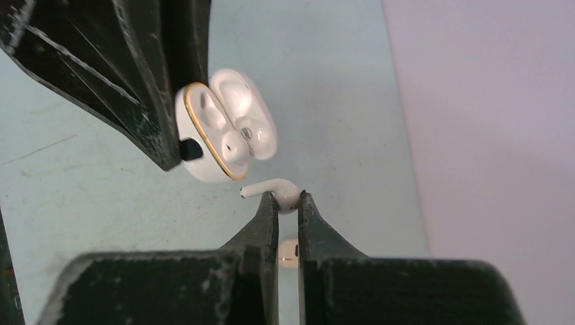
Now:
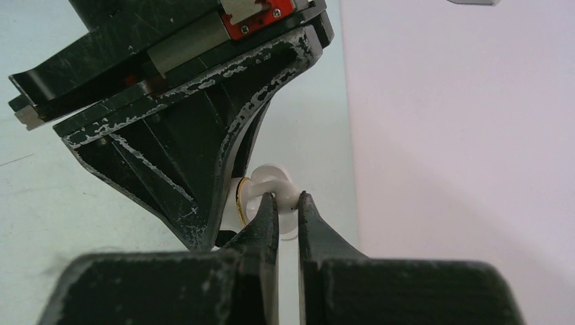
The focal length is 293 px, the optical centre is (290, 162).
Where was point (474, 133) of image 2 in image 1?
[557, 73]
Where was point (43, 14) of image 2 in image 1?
hidden
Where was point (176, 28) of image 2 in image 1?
moved
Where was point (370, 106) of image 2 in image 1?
[421, 68]
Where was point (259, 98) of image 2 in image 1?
moved
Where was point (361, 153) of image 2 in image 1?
[416, 123]
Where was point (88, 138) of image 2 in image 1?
moved
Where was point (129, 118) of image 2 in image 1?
moved
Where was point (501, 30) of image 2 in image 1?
out of view
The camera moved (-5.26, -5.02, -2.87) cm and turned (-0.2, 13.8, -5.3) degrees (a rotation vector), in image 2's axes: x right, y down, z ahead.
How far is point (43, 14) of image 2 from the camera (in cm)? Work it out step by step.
Same point in image 1: hidden, so can't triangulate
Estimated depth ≈ 29.9 cm
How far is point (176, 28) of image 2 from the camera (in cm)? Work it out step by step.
Same point in image 1: it moved, so can't triangulate
Estimated depth ≈ 7.8 cm
